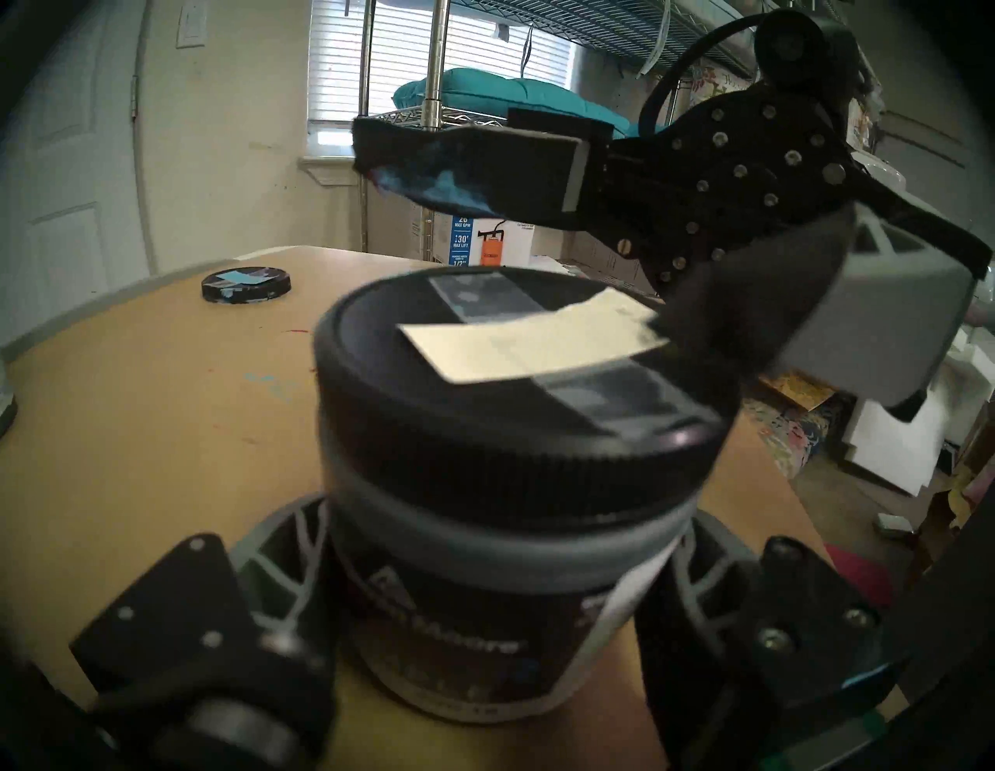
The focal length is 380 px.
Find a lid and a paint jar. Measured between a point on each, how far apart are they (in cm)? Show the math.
Lid: pixel (236, 285), depth ≈ 27.9 cm
Paint jar: pixel (451, 531), depth ≈ 4.9 cm
Gap across the image ≈ 22.3 cm
Depth gap = 27.9 − 4.9 = 23.0 cm
Total distance = √(gap across the image² + depth gap²) = √(22.3² + 23.0²) = 32.0 cm
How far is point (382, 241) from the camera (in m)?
1.053
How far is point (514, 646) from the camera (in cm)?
5.9
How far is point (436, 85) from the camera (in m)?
0.535
